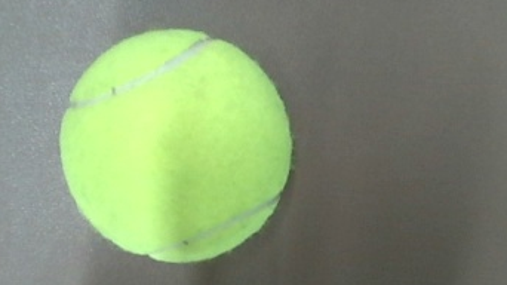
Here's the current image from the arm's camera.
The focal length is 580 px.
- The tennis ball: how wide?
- A grasp on the tennis ball requires a jaw opening of about 69 mm.
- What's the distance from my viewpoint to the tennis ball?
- By my estimate, the tennis ball is 162 mm from the camera.
